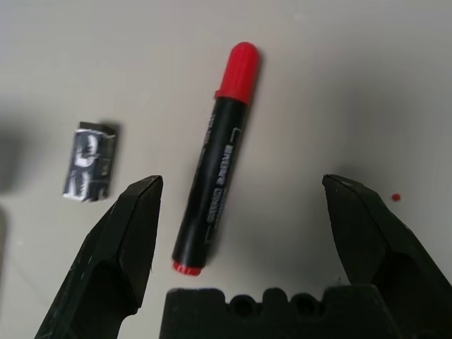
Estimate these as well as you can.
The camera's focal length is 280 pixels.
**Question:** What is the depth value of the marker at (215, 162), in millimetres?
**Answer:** 142 millimetres or so.

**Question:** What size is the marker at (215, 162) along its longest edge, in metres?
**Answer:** Probably 0.125 metres.

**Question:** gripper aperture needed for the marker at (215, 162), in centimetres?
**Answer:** About 2.0 centimetres, judging by the image.

